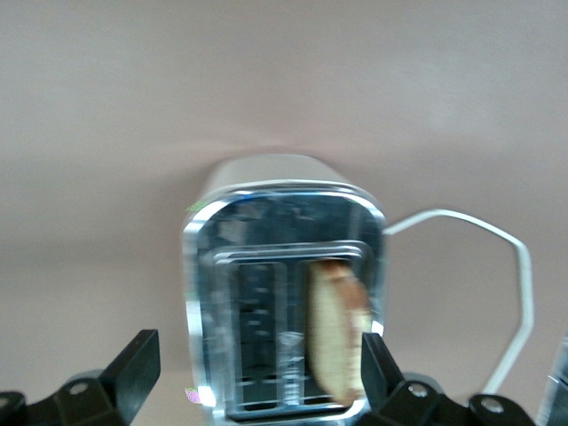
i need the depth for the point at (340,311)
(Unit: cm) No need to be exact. roughly 24 centimeters
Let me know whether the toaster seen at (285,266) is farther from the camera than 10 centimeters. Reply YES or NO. YES
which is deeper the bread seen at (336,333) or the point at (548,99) the point at (548,99)
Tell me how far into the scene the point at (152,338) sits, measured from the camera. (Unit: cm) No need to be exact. roughly 14 centimeters
